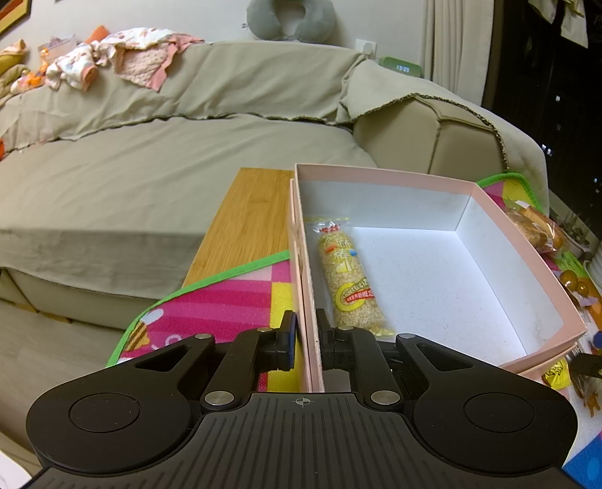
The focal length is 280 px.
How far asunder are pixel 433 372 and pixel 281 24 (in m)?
1.15

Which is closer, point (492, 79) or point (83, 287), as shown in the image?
point (83, 287)

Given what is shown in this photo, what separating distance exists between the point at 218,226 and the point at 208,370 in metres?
0.22

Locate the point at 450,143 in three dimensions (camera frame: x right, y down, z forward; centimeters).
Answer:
(22.1, -15.5, 35.7)

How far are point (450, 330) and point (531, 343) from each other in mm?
77

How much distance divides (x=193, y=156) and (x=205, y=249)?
393mm

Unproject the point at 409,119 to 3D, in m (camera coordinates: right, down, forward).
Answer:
(0.189, -0.227, 0.438)

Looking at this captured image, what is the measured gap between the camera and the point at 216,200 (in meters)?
0.46

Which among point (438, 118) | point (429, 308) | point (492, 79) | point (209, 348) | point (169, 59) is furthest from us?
point (169, 59)

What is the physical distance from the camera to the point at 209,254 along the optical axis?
25.1 centimetres

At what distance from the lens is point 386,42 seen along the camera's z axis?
0.90m

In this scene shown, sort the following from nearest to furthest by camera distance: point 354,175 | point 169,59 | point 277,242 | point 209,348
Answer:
point 209,348 < point 354,175 < point 277,242 < point 169,59

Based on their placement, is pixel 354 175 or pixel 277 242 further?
pixel 277 242

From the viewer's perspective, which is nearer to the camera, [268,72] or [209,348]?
[209,348]

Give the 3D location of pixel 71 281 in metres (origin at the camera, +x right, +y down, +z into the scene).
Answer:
(-0.530, 0.077, 0.482)

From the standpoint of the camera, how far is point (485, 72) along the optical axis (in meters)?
0.55

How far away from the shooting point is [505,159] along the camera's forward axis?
1.171 feet

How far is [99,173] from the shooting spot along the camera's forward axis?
0.51 metres

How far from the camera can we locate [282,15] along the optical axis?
0.78 m

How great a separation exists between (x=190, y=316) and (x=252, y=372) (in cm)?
13.0

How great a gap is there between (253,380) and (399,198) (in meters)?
0.22

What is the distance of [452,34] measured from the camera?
56.5cm

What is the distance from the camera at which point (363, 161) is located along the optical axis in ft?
2.08
